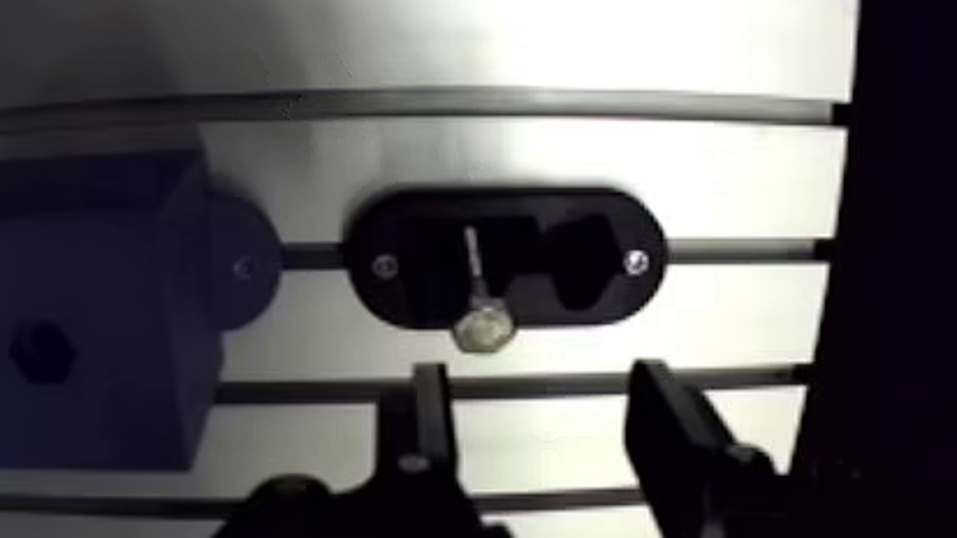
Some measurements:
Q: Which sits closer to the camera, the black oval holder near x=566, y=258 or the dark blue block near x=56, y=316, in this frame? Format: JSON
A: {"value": "dark blue block"}
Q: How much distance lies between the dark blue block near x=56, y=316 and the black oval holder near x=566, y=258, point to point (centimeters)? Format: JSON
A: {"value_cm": 14.3}
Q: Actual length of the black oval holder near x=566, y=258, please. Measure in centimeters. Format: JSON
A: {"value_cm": 10.3}
